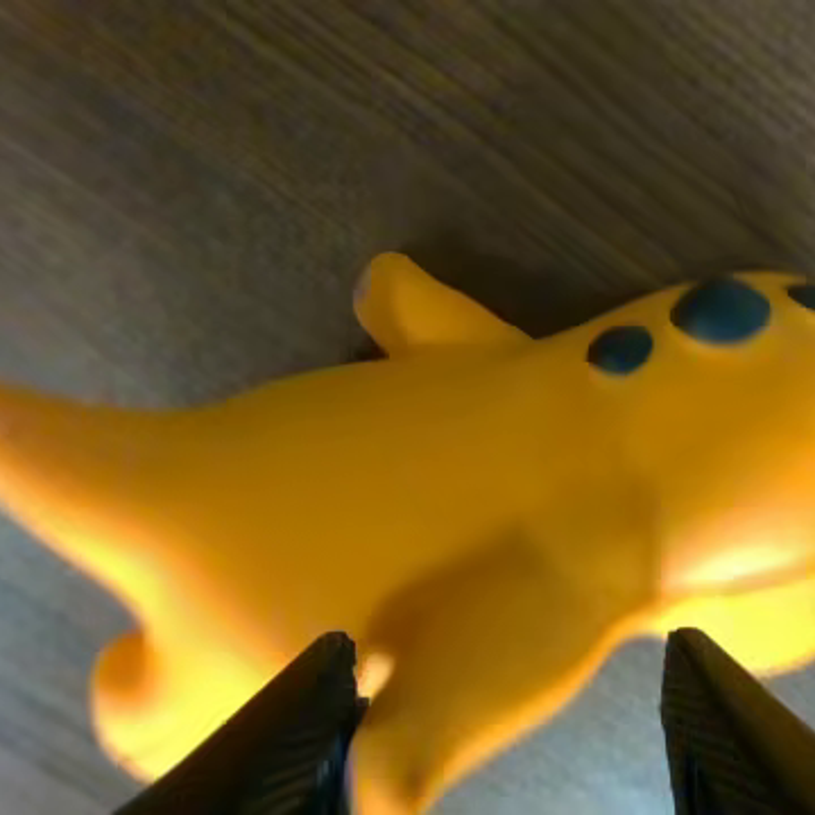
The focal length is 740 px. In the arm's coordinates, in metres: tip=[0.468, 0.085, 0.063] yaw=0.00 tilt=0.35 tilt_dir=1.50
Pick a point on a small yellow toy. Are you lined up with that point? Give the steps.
Small yellow toy: at (503, 499)
Going straight down, the gripper lands at: (510, 657)
Error right in the picture: about -0.001 m
Error up in the picture: about 0.018 m
Picture right, in the arm's axes = (cos(yaw), sin(yaw)) = (cos(0.00), sin(0.00)) = (1.000, 0.000)
Picture up, in the arm's axes = (-sin(yaw), cos(yaw)) = (0.000, 1.000)
Move = error right * picture right + error up * picture up = -0.001 * (1.000, 0.000) + 0.018 * (0.000, 1.000) = (-0.001, 0.018) m
New position = tip + move = (0.468, 0.085) + (-0.001, 0.018) = (0.467, 0.103) m
Distance to move = sqrt((-0.001)^2 + 0.018^2) = 0.018 m
Lined up (within 0.02 m)? 0.018 < 0.02, so yes
